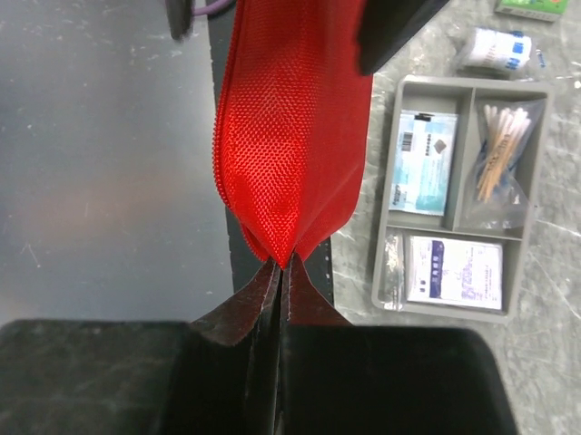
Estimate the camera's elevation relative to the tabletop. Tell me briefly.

The lens's height over the tabletop is 39.8 cm.

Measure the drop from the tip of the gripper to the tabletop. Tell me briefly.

The fingertips are 25.4 cm off the tabletop.

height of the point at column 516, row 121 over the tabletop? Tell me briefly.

Measured up from the tabletop, the point at column 516, row 121 is at 2.7 cm.

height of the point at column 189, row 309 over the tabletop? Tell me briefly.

Relative to the tabletop, the height of the point at column 189, row 309 is 0.0 cm.

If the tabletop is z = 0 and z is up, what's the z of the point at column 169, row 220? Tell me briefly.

Relative to the tabletop, the height of the point at column 169, row 220 is 0.0 cm.

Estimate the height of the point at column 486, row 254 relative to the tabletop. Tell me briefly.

Measured up from the tabletop, the point at column 486, row 254 is at 2.5 cm.

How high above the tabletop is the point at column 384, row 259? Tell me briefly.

The point at column 384, row 259 is 2.5 cm above the tabletop.

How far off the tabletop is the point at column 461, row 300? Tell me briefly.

The point at column 461, row 300 is 3.9 cm above the tabletop.

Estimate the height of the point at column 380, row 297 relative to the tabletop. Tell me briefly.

Measured up from the tabletop, the point at column 380, row 297 is at 3.1 cm.

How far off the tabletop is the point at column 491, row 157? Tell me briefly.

Relative to the tabletop, the height of the point at column 491, row 157 is 2.0 cm.

